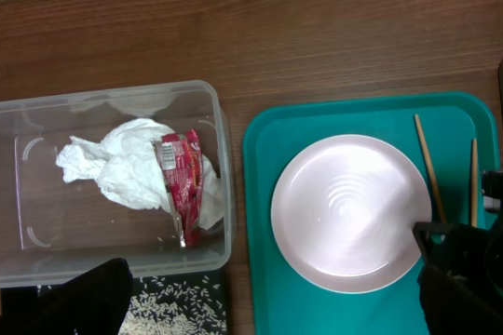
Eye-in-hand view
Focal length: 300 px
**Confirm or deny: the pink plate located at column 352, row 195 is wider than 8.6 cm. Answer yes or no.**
yes

